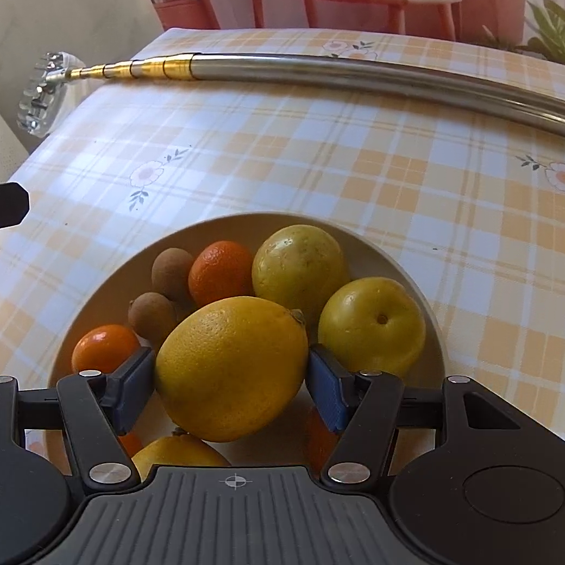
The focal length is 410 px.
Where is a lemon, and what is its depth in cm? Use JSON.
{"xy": [229, 368], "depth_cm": 11.3}
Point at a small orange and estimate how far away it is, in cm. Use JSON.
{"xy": [220, 272], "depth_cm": 19.8}
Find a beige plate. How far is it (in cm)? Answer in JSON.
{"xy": [277, 444], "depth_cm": 16.9}
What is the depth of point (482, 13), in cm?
48.5
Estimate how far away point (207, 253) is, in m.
0.20
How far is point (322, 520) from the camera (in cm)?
4.7
